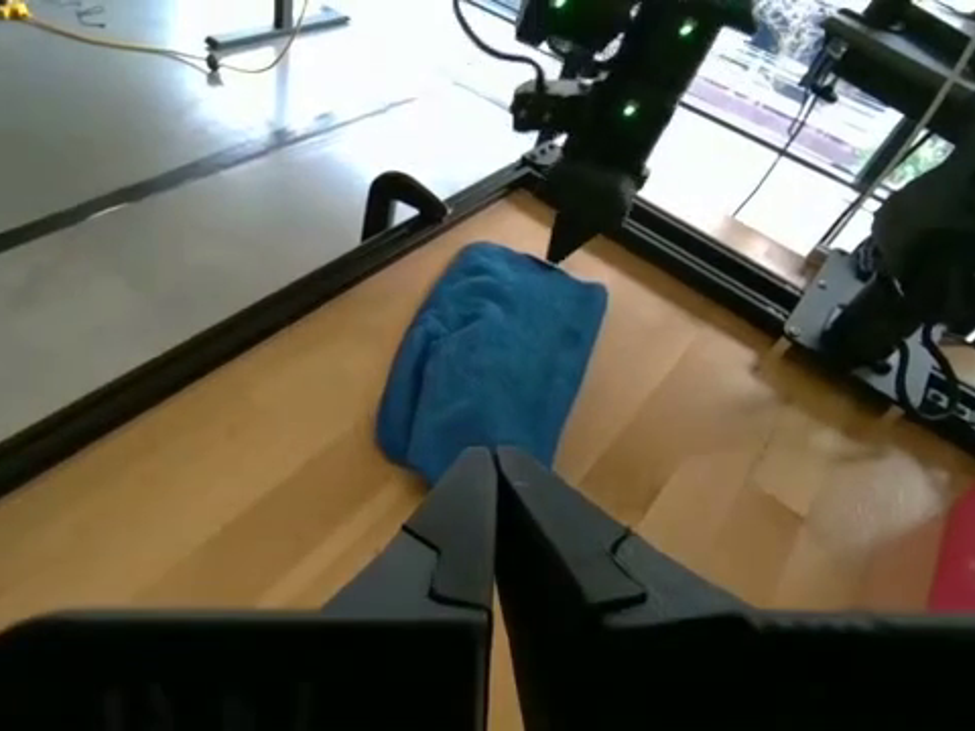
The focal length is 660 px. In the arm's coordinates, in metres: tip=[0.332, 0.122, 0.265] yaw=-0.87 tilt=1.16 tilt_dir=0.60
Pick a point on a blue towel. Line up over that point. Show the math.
Blue towel: pixel (492, 366)
Where the gripper would land: below the image
Error right in the image: about 0.099 m
Error up in the image: about 0.301 m
Image right, in the arm's axes = (cos(yaw), sin(yaw)) = (cos(-0.87), sin(-0.87)) = (0.645, -0.764)
Image up, in the arm's axes = (-sin(yaw), cos(yaw)) = (0.764, 0.645)
Move = error right * image right + error up * image up = 0.099 * (0.645, -0.764) + 0.301 * (0.764, 0.645) = (0.294, 0.119) m
New position = tip + move = (0.332, 0.122) + (0.294, 0.119) = (0.626, 0.241) m
Distance to move = sqrt(0.294^2 + 0.119^2) = 0.317 m
Lined up to begin with (within 0.02 m)? 0.317 >= 0.02, so no
